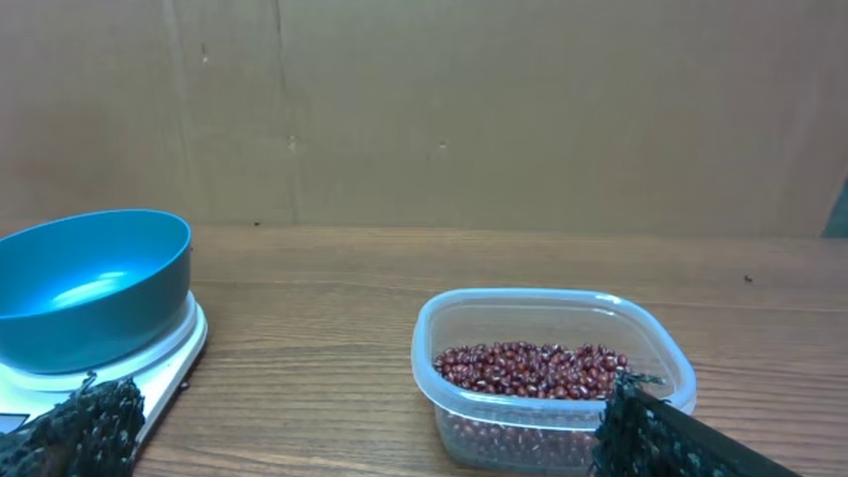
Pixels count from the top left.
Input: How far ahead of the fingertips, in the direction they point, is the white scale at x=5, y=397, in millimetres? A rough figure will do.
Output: 181 mm
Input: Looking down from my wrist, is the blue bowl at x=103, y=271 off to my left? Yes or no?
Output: yes
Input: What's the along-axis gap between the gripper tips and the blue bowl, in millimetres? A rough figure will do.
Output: 302 mm
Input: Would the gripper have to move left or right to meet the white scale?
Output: left
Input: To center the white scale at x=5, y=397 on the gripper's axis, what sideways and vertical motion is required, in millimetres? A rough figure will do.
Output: left by 264 mm and down by 172 mm
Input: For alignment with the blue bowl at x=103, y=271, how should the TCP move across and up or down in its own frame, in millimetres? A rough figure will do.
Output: left by 250 mm and down by 138 mm
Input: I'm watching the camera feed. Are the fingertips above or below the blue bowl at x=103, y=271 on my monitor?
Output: below
